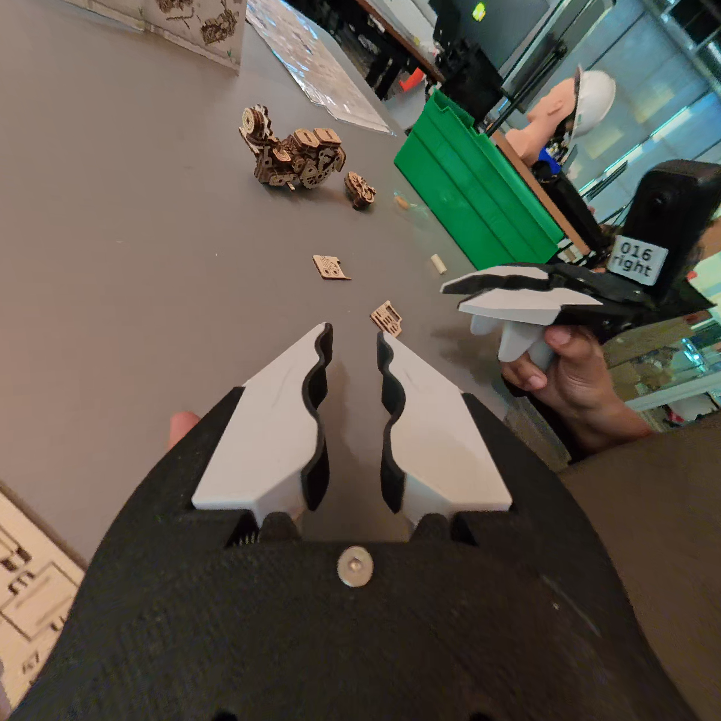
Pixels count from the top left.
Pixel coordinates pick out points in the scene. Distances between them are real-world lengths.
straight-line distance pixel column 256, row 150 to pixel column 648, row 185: 0.28 metres
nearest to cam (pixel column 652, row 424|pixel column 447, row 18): pixel column 447, row 18
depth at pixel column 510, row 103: 1.04 metres
